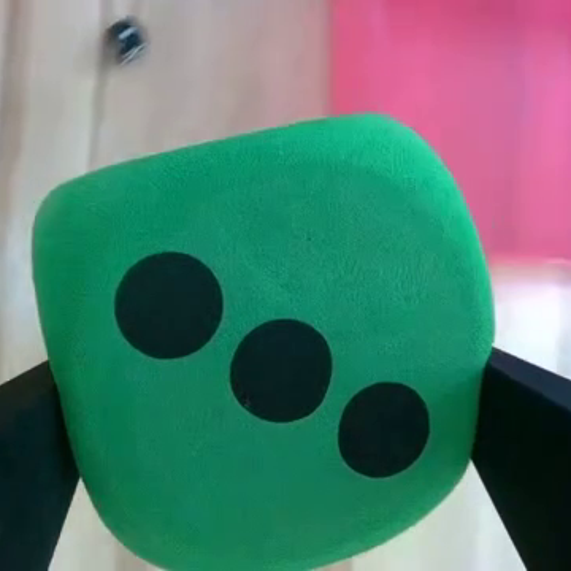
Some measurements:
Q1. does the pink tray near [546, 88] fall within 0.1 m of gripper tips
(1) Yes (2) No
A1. (2) No

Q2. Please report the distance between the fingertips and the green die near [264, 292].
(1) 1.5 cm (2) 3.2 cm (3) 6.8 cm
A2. (2) 3.2 cm

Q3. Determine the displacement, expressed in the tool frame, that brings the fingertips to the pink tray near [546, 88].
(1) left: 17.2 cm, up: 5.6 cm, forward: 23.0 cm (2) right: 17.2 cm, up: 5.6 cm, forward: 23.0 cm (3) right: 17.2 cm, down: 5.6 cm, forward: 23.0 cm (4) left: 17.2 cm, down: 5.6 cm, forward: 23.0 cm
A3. (2) right: 17.2 cm, up: 5.6 cm, forward: 23.0 cm

